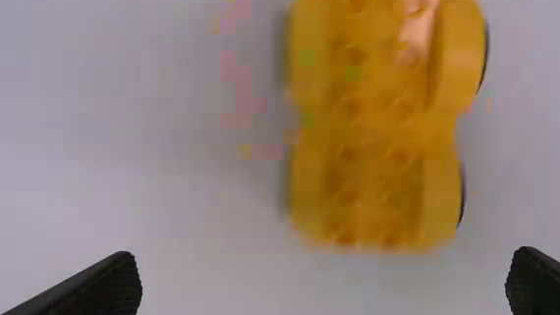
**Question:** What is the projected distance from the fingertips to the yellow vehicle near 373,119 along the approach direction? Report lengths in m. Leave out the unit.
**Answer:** 0.037

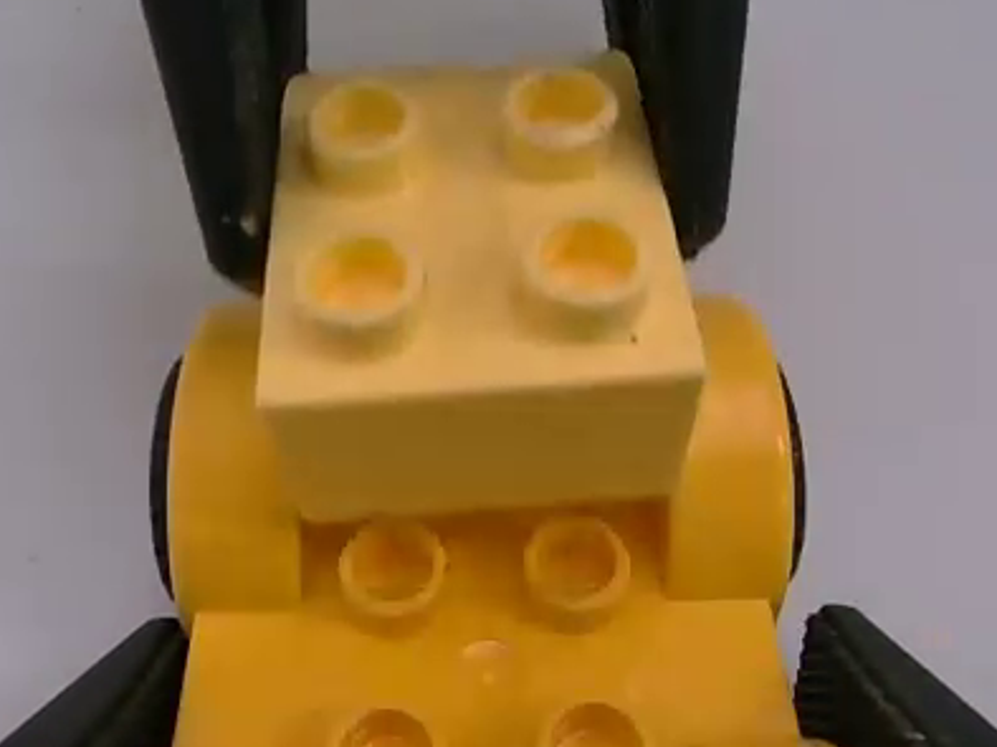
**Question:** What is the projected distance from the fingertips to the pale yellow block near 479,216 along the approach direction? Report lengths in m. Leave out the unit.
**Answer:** 0.006

